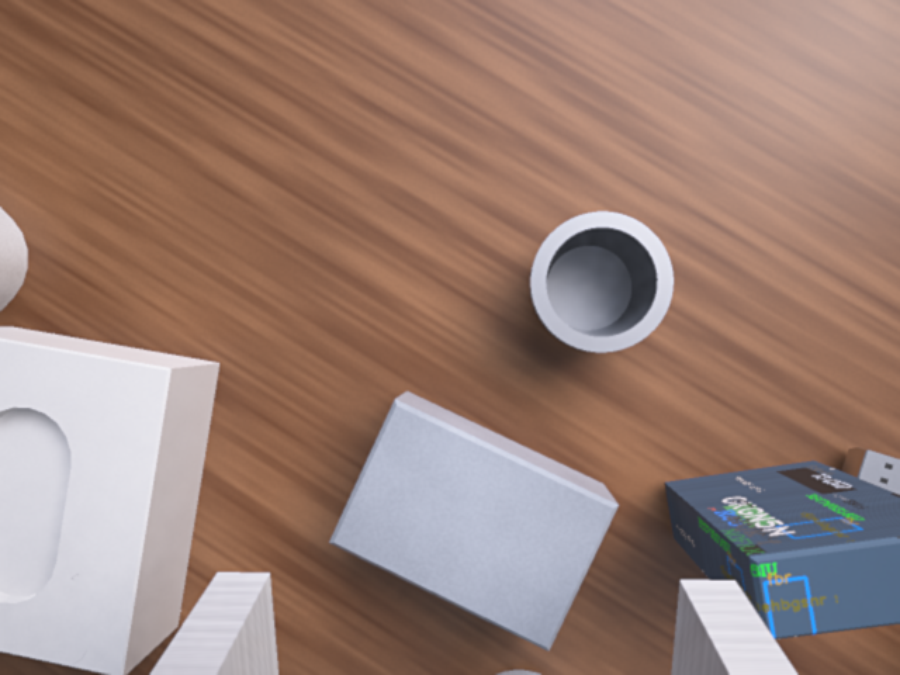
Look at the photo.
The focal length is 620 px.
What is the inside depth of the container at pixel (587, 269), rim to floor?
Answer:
About 19 millimetres
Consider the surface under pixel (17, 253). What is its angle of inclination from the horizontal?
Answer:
About 90°
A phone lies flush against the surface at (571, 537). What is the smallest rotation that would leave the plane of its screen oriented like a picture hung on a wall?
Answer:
About 90°
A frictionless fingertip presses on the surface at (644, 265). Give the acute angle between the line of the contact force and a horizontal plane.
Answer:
About 4°
